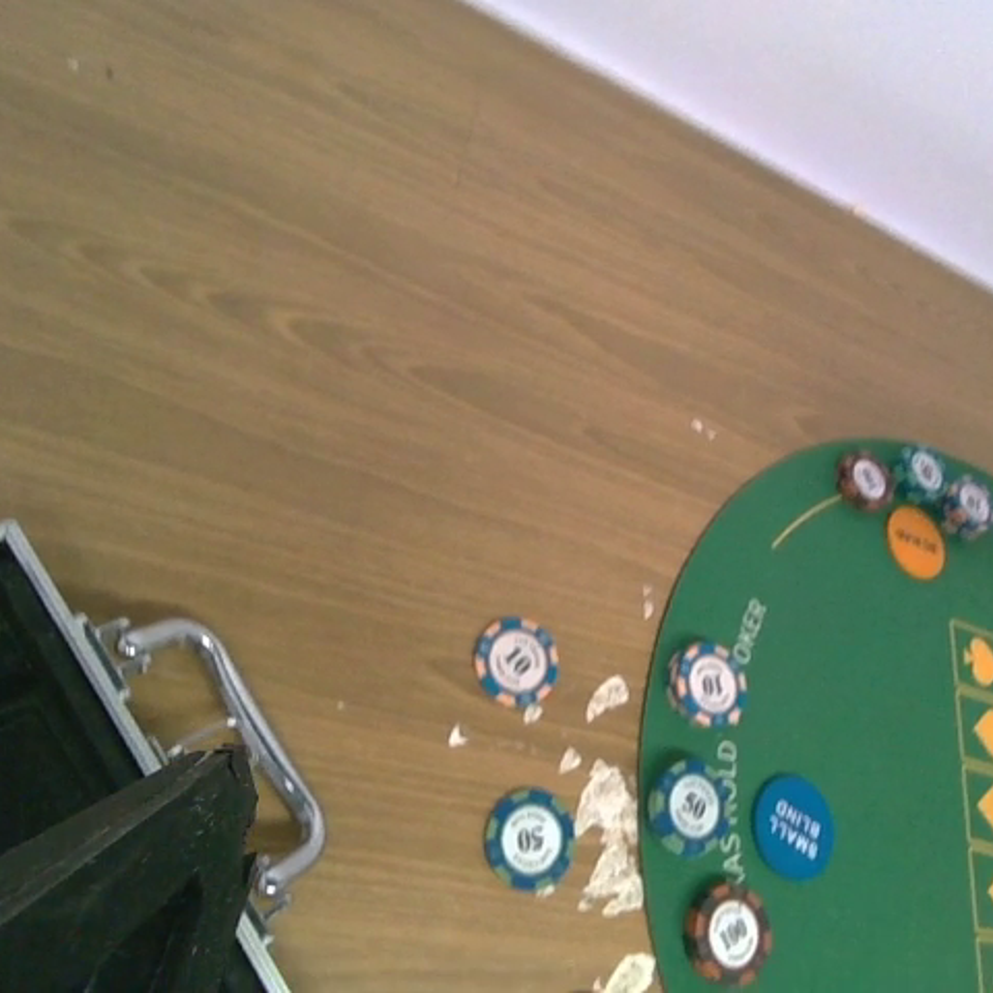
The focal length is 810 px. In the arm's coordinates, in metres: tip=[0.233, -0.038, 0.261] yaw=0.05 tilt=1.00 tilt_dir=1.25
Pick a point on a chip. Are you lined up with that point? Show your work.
Chip: at (528, 828)
Where the gripper would land if lowered vertically: (300, 868)
Offset right in the image ≈ 0.092 m
Offset up in the image ≈ 0.017 m
Image right, in the arm's axes = (cos(yaw), sin(yaw)) = (cos(0.05), sin(0.05)) = (0.999, 0.050)
Image up, in the arm's axes = (-sin(yaw), cos(yaw)) = (-0.050, 0.999)
Move = offset right × image right + offset up × image up = 0.092 × (0.999, 0.050) + 0.017 × (-0.050, 0.999) = (0.091, 0.022) m
New position = tip + move = (0.233, -0.038) + (0.091, 0.022) = (0.324, -0.016) m
Distance to move = √(0.091² + 0.022²) = 0.094 m
Lined up (within 0.02 m)? 0.094 ≥ 0.02, so no
